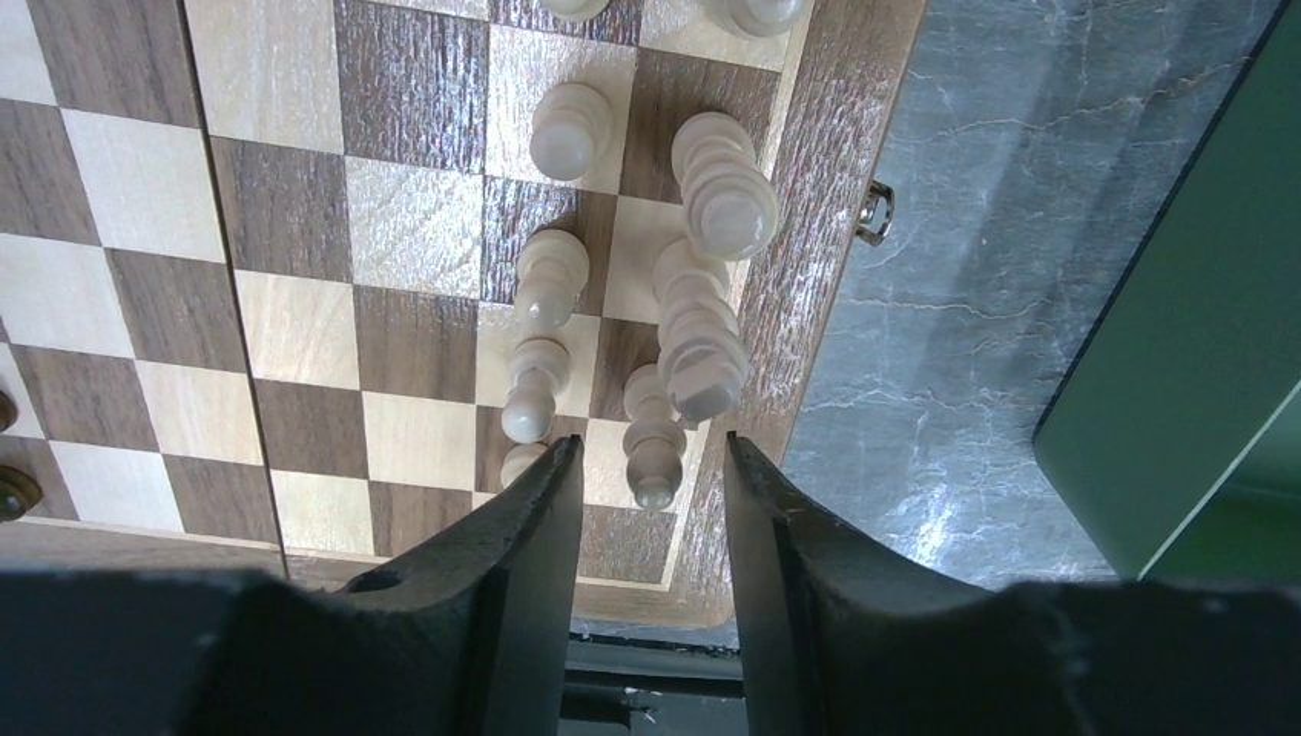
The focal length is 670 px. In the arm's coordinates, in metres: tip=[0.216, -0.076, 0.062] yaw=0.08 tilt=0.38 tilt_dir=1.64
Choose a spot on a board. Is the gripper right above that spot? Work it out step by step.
Board: at (278, 192)
Where the gripper would land: (653, 452)
Gap right in the picture ≈ -0.083 m
Gap up in the picture ≈ 0.052 m
Picture right, in the arm's axes = (cos(yaw), sin(yaw)) = (cos(0.08), sin(0.08)) = (0.997, 0.080)
Picture up, in the arm's axes = (-sin(yaw), cos(yaw)) = (-0.080, 0.997)
Move = gap right · picture right + gap up · picture up = -0.083 · (0.997, 0.080) + 0.052 · (-0.080, 0.997) = (-0.087, 0.045) m
Goal = tip + move = (0.216, -0.076) + (-0.087, 0.045) = (0.129, -0.031) m
Length of the move = √((-0.087)² + 0.045²) = 0.098 m
Lined up (within 0.02 m)? 0.098 ≥ 0.02, so no
